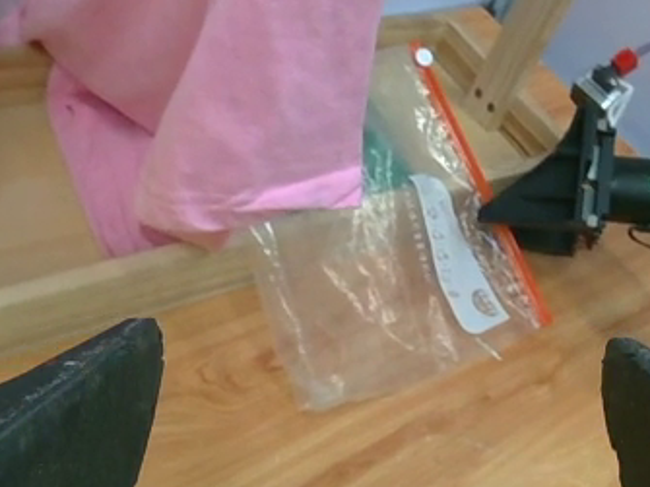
1. The pink garment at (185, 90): still ahead of the fingertips after they advance 20 centimeters in the direction they face? Reply YES or NO.
NO
2. what's the side-to-side gap from the fingers to the pink garment
Tell me briefly.
Should be 8.3 centimeters left.
